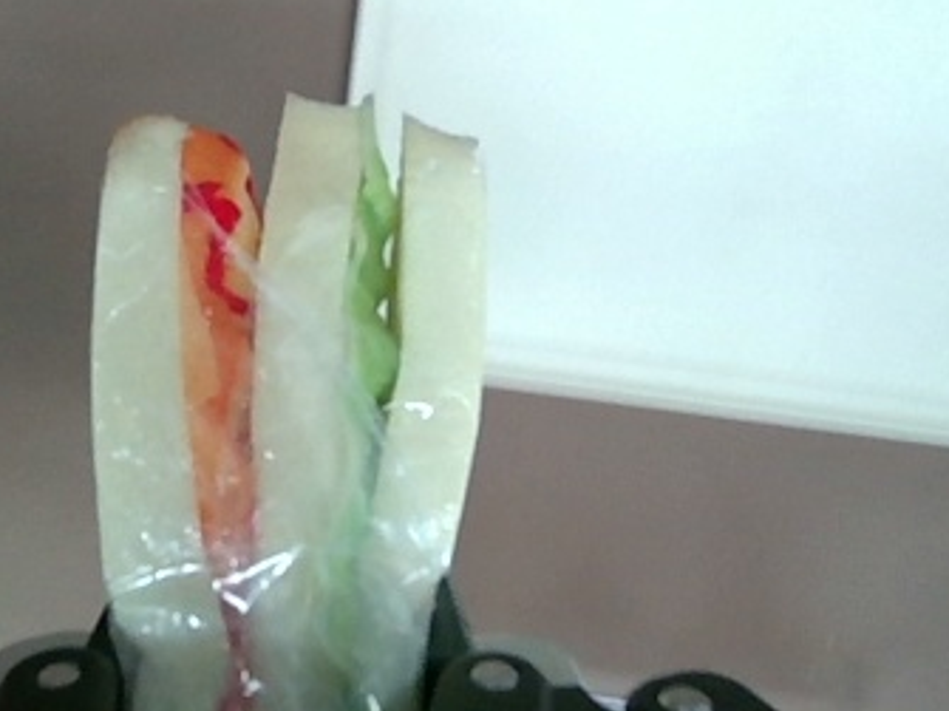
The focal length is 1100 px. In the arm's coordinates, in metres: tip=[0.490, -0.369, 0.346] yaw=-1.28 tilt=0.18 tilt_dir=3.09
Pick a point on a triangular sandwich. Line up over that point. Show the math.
Triangular sandwich: pixel (293, 414)
Spot straight below the gripper: (300, 581)
Error right in the picture: about 0.004 m
Error up in the picture: about 0.043 m
Picture right, in the arm's axes = (cos(yaw), sin(yaw)) = (cos(-1.28), sin(-1.28)) = (0.287, -0.958)
Picture up, in the arm's axes = (-sin(yaw), cos(yaw)) = (0.958, 0.287)
Move = error right * picture right + error up * picture up = 0.004 * (0.287, -0.958) + 0.043 * (0.958, 0.287) = (0.042, 0.009) m
New position = tip + move = (0.490, -0.369) + (0.042, 0.009) = (0.532, -0.360) m
Length of the move = sqrt(0.042^2 + 0.009^2) = 0.043 m
Lined up before the move (within 0.02 m)? 0.043 >= 0.02, so no
